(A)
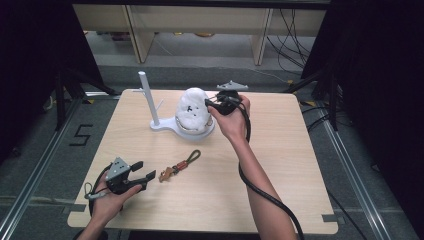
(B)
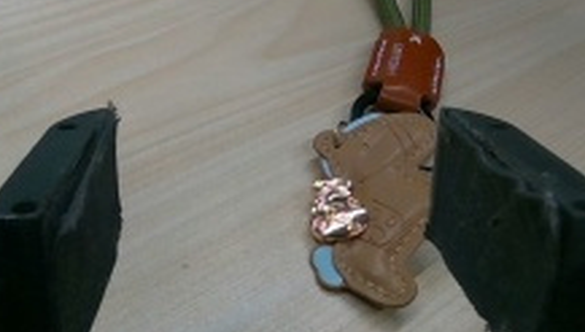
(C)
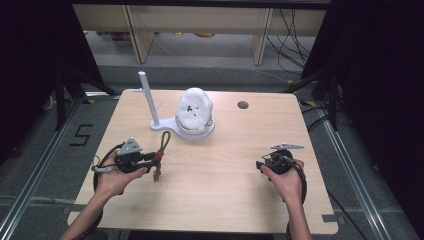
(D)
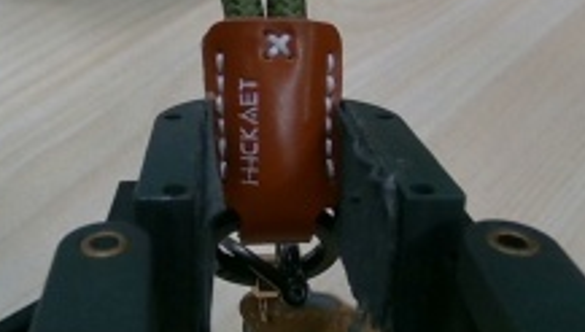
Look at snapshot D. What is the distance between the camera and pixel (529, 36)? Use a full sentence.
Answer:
In camera coordinates, pixel (529, 36) has a depth of 257 mm.
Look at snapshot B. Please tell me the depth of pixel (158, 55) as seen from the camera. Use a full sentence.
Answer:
In camera coordinates, pixel (158, 55) has a depth of 198 mm.
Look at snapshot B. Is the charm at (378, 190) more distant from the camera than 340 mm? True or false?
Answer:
False
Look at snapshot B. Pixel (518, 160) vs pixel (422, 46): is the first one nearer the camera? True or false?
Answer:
True
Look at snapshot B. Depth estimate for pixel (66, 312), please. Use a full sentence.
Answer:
The range from the camera to pixel (66, 312) is 70 mm.
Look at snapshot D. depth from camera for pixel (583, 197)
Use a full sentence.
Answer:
The camera sees pixel (583, 197) at a depth of 216 mm.
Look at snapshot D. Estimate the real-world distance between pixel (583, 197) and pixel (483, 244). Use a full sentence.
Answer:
The 3D distance between pixel (583, 197) and pixel (483, 244) comes to 164 mm.
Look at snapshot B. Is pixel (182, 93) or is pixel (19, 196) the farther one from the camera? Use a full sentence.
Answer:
In terms of distance to the camera, between pixel (182, 93) and pixel (19, 196) the larger belongs to pixel (182, 93).
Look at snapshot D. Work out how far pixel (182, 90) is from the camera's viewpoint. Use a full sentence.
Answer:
The distance between the lens and pixel (182, 90) is 213 mm.
